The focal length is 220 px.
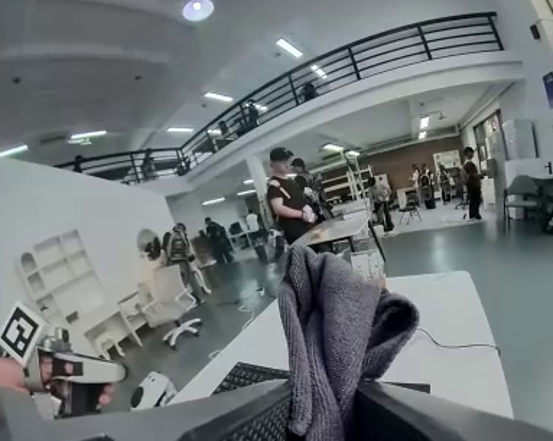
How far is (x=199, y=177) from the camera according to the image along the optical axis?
19.007ft

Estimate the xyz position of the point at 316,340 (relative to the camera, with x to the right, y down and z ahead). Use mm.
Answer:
(18, 59, 94)

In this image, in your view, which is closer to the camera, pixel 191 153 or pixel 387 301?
pixel 387 301

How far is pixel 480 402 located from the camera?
146 millimetres

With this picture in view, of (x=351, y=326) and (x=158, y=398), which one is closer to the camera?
(x=351, y=326)

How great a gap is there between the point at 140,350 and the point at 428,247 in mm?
4263

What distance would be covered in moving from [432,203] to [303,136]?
11.915 ft

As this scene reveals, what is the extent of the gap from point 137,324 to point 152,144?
221.53 inches

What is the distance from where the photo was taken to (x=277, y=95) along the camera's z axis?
4.609m

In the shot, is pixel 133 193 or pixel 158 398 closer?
pixel 158 398

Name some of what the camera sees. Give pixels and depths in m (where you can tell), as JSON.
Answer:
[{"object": "bunched cloth", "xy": [329, 316], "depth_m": 0.097}, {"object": "balcony railing", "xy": [341, 64]}, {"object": "white table", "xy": [461, 322], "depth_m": 0.315}, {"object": "black keyboard", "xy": [246, 381]}]

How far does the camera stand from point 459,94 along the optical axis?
3.341m

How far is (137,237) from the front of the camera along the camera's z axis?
347.7cm

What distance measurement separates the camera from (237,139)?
4.859 metres

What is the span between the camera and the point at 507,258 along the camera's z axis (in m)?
1.539

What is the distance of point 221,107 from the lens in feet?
17.944

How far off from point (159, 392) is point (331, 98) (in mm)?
4491

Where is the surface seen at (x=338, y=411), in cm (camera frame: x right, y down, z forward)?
(2.6, 9.0, 7.5)
